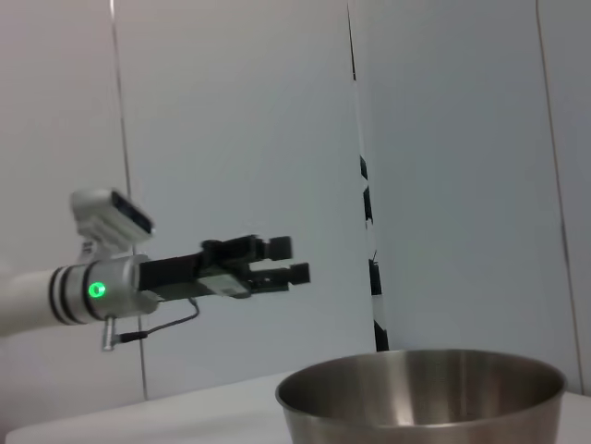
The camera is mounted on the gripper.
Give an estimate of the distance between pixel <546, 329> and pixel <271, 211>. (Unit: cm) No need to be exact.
44
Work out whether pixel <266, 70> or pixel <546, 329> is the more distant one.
pixel <266, 70>
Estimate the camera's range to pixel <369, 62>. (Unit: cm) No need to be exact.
98
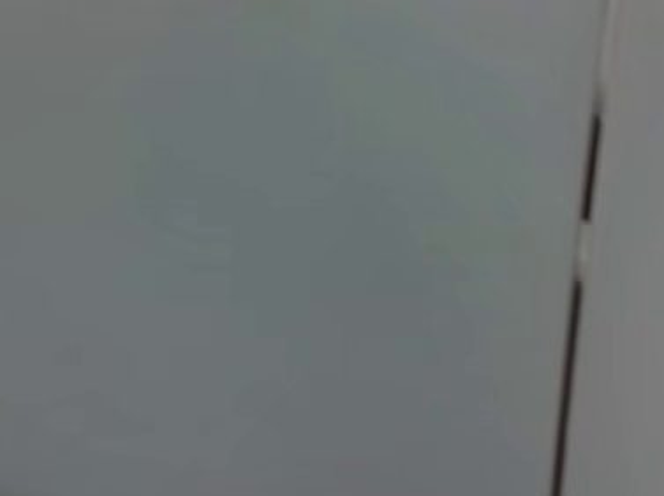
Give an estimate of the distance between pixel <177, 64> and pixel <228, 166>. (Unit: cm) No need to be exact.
5
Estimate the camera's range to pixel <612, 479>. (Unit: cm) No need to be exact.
43
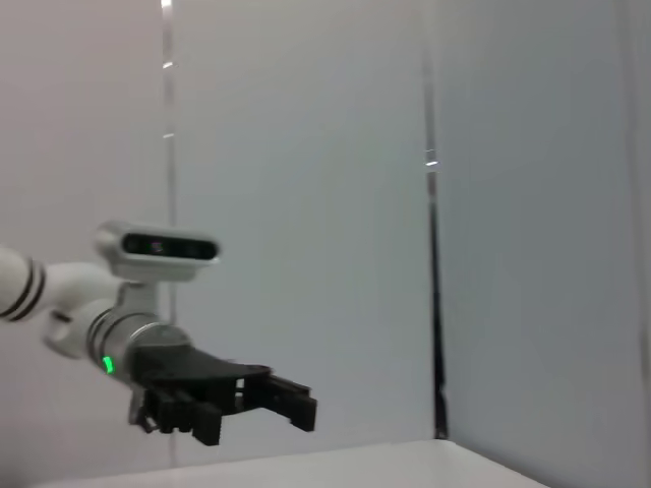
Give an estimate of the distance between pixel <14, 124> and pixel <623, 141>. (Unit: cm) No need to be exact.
72
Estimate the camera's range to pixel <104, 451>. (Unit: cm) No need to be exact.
81
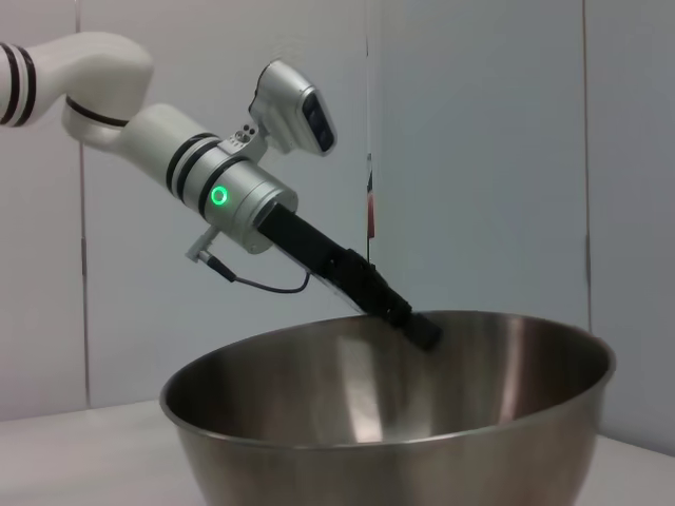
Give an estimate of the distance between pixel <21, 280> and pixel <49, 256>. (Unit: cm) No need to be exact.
4
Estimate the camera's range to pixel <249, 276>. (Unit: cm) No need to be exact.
89
